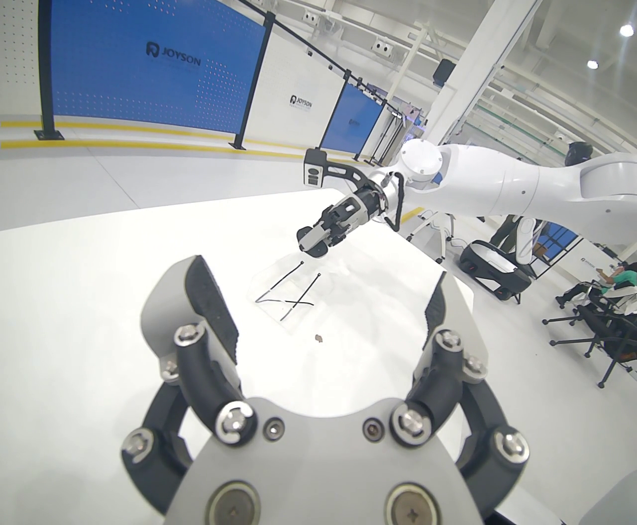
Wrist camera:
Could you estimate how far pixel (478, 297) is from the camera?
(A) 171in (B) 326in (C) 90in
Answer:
C
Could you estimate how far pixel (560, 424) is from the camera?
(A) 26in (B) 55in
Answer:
B
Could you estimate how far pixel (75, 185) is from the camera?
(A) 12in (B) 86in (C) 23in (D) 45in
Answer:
D
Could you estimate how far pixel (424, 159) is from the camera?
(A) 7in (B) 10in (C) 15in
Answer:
C
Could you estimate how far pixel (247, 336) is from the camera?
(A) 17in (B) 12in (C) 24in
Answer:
B
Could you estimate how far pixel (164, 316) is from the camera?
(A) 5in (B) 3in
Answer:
B
